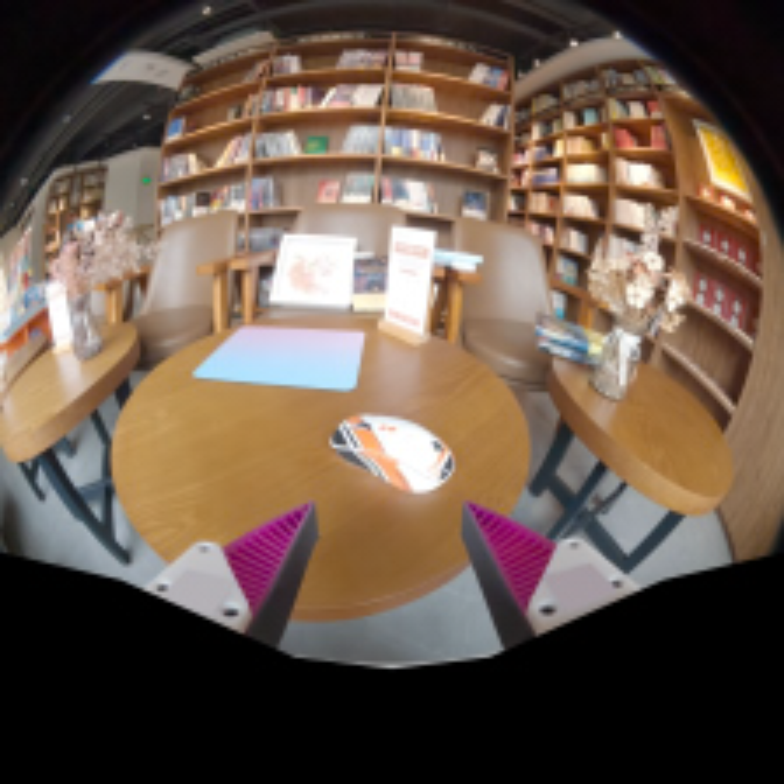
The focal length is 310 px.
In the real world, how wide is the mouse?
7 centimeters

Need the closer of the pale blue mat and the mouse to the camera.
the mouse

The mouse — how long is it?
12 centimeters

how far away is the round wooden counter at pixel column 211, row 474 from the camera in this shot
26 centimeters

